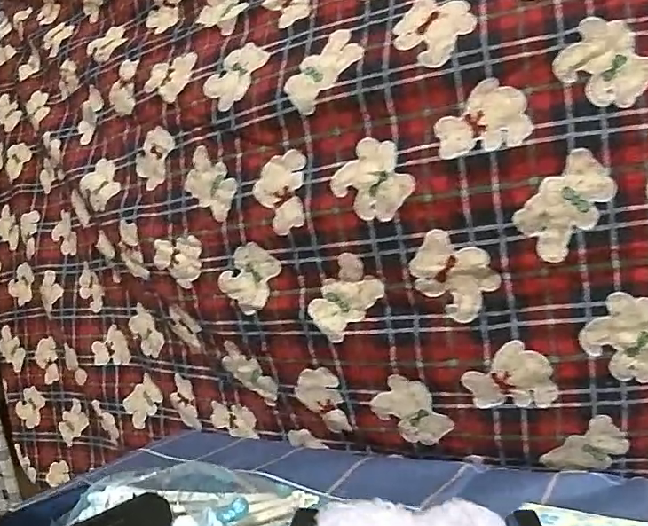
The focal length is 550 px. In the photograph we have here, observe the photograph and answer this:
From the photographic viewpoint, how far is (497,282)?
409mm

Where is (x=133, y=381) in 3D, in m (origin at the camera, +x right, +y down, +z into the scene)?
(-0.276, 0.157, 0.738)

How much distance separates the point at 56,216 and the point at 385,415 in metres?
0.634

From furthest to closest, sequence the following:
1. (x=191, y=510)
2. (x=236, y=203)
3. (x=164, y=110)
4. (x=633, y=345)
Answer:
(x=164, y=110), (x=236, y=203), (x=633, y=345), (x=191, y=510)

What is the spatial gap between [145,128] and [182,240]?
0.503 feet

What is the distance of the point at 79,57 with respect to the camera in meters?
0.706

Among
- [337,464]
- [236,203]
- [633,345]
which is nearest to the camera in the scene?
[633,345]

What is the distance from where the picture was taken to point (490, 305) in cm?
41.4

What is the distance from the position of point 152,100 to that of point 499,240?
0.432 m

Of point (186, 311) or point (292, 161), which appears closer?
point (292, 161)

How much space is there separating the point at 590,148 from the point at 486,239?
0.108 meters

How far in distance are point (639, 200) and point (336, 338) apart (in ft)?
0.929

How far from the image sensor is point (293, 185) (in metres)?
0.500

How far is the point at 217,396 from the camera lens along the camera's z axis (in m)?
0.638

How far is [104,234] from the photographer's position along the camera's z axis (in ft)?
2.252

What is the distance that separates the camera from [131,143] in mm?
636

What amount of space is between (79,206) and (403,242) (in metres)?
0.499

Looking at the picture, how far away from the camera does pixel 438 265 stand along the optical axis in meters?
0.432

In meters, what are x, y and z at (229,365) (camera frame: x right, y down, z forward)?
(-0.107, 0.110, 0.596)

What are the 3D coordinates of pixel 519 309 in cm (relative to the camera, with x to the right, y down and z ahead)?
(15.1, 3.3, 40.2)

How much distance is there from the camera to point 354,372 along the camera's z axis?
19.32 inches

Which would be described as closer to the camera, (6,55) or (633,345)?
(633,345)
